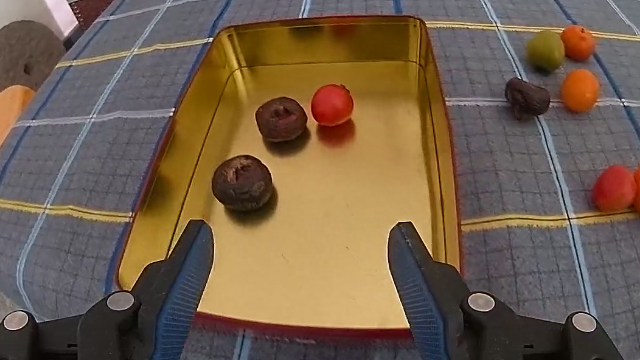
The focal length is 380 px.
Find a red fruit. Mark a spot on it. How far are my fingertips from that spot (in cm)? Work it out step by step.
Where the fingertips would meet: at (297, 228), depth ~ 13.1 cm
Red fruit: at (333, 104), depth ~ 26.5 cm
Ahead = object depth - fingertip depth = 26.5 - 13.1 = 13.4 cm
Right of the fingertips ~ 2.5 cm
Down from the fingertips ~ -5.4 cm
Total distance = sqrt(ahead**2 + right**2 + down**2) = sqrt(13.4**2 + 2.5**2 + (-5.4)**2) = 14.7 cm
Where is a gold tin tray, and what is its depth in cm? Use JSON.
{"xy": [339, 260], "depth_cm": 21.3}
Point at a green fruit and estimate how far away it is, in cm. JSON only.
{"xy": [546, 50], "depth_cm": 26.8}
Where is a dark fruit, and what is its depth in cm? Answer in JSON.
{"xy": [529, 98], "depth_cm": 23.6}
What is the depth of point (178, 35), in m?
0.420
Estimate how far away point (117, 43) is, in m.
0.440
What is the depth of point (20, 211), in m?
0.279
